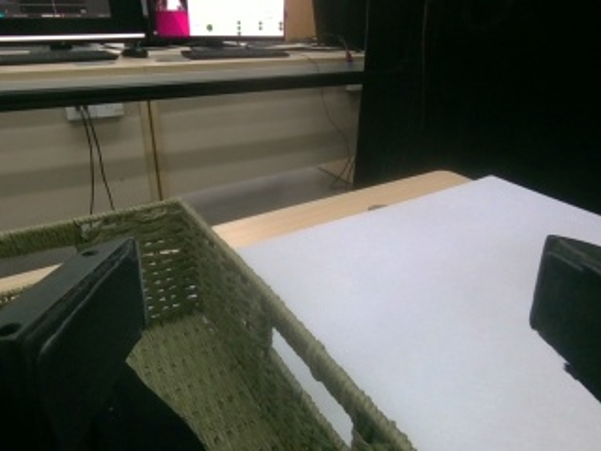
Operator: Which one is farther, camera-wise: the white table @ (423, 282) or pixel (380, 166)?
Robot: Pixel (380, 166).
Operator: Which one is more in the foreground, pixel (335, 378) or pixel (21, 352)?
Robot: Pixel (21, 352).
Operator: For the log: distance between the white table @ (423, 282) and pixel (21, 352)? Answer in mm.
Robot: 435mm.
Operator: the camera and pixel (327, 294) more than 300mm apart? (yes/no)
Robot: Yes.
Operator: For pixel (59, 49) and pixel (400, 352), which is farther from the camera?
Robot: Pixel (59, 49).
